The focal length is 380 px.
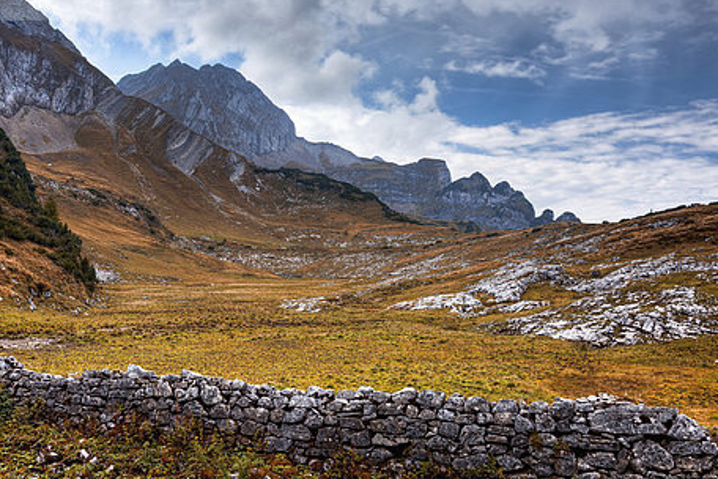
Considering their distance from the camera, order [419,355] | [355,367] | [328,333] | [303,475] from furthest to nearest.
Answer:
[328,333] → [419,355] → [355,367] → [303,475]

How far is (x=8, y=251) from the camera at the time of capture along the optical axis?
39.2m

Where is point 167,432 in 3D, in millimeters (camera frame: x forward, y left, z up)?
(10664, 5392, -5382)

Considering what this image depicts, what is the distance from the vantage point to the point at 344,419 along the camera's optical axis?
10.5m

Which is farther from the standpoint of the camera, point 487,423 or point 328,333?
point 328,333

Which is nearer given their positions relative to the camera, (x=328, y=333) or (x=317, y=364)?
(x=317, y=364)

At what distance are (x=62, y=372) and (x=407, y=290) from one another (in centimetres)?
5927

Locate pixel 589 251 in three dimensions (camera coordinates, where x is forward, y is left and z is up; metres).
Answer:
(70.93, -41.11, -1.94)

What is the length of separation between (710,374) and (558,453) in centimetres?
2015

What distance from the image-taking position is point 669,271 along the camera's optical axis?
43887 millimetres

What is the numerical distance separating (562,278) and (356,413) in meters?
47.8

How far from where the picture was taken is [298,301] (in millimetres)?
65059

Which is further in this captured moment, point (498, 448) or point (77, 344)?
point (77, 344)

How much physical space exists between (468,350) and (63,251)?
53626 mm

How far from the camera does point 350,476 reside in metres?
9.94

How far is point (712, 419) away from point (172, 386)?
18.3 m

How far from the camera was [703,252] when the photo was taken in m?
48.6

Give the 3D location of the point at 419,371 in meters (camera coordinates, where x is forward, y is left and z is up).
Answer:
(22.93, -3.45, -7.64)

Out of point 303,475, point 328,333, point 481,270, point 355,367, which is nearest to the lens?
point 303,475

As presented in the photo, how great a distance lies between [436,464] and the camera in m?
10.1

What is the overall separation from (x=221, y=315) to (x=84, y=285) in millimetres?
20053

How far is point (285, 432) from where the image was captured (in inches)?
412

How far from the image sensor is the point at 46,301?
38327 millimetres
